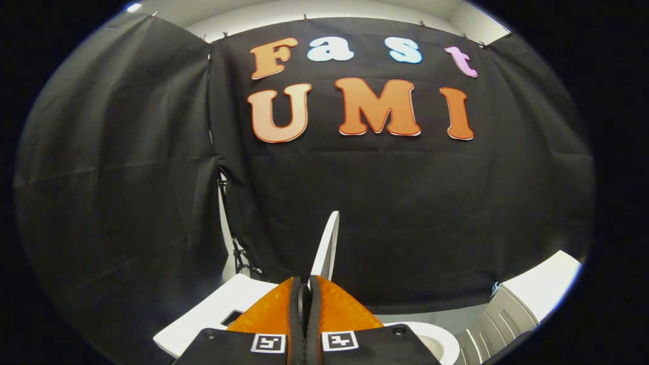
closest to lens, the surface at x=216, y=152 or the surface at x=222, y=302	The surface at x=222, y=302.
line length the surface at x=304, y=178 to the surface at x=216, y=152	56.3 centimeters.
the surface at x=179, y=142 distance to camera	78.0 centimeters.
